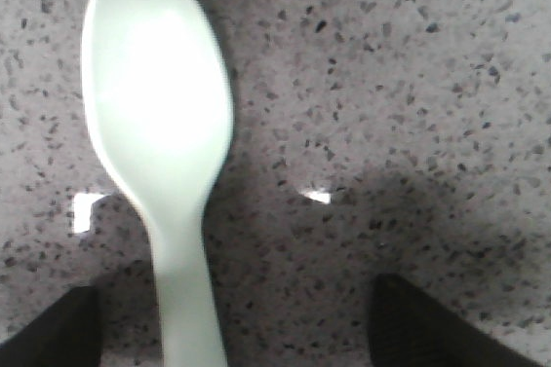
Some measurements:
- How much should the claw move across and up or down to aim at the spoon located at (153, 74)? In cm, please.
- Left 1.7 cm and up 5.7 cm
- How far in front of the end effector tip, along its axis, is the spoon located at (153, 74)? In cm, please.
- Roughly 0.5 cm
